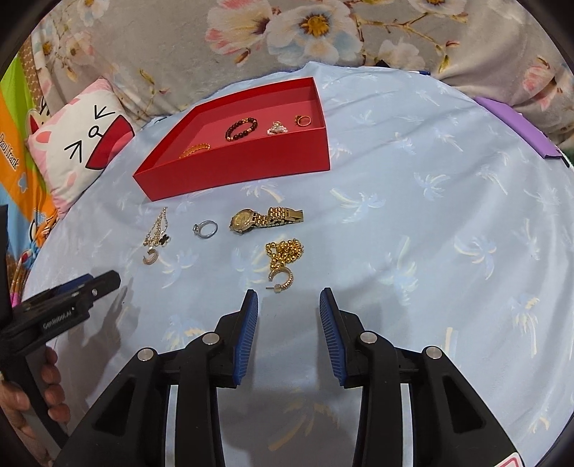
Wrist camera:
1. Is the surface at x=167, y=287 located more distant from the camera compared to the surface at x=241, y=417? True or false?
true
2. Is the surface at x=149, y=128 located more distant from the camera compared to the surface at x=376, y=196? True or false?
true
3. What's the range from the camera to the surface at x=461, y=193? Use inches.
6.5 inches
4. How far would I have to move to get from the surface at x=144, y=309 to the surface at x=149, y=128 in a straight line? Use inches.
22.6 inches
